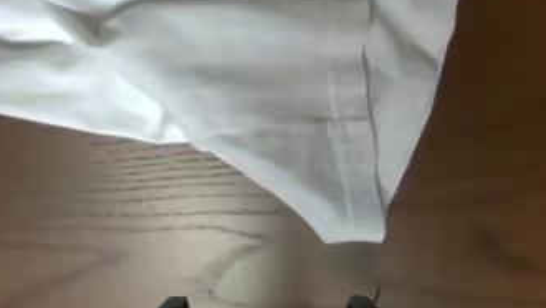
### Can you tell if pixel (53, 285) is closer to the camera than pixel (179, 75)?
a: Yes b: No
b: No

### Straight-line distance, pixel (179, 75) to pixel (136, 131)?
a: 3.2in b: 1.2in c: 1.9in
c: 1.9in

### Tell me the distance between the camera and pixel (139, 131).
a: 54.4in b: 11.4in c: 24.9in d: 118.7in
b: 11.4in

### Pixel (540, 265): more than 5in from the lens or not?
a: No b: Yes
b: Yes

### Estimate the camera's range to pixel (136, 131).
a: 54.0in b: 11.4in c: 5.3in d: 24.8in
b: 11.4in

